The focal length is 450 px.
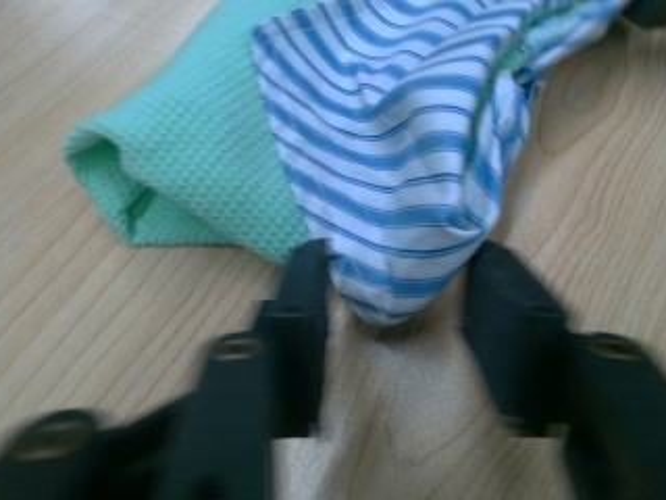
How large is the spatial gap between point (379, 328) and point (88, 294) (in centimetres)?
9.3

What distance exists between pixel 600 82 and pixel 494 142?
0.260ft

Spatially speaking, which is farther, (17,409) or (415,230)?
(17,409)

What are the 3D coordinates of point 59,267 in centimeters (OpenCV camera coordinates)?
(-9.0, 0.6, 15.2)

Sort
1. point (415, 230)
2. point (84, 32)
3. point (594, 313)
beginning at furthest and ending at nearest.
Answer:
point (84, 32) > point (594, 313) > point (415, 230)

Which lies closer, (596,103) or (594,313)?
(594,313)

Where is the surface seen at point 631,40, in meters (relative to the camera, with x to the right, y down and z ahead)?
(0.103, -0.072, 0.151)

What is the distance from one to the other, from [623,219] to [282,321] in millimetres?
105

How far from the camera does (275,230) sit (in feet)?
0.380

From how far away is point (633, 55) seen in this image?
0.148 meters

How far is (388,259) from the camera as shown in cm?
9.4

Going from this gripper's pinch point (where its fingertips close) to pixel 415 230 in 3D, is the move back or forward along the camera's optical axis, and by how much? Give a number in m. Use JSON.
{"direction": "back", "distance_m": 0.022}

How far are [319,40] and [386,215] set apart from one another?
0.072 meters

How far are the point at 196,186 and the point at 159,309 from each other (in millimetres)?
46

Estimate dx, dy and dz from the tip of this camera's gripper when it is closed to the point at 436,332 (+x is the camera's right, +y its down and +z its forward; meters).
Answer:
(0.014, 0.014, 0.007)

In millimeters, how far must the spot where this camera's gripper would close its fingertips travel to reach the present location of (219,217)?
46

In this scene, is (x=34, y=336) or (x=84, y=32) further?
(x=84, y=32)

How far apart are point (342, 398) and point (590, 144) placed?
106 millimetres

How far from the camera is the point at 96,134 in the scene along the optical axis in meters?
0.125

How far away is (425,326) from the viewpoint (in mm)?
121

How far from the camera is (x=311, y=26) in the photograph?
0.138 meters

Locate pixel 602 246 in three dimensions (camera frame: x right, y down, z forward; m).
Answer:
(0.074, -0.001, 0.121)

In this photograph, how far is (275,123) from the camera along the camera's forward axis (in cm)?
12.3

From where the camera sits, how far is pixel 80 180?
0.501 ft

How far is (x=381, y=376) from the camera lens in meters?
0.117

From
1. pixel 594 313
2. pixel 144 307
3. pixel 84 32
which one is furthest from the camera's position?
pixel 84 32

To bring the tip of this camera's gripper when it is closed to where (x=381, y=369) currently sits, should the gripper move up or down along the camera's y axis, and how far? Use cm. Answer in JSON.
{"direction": "down", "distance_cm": 2.4}
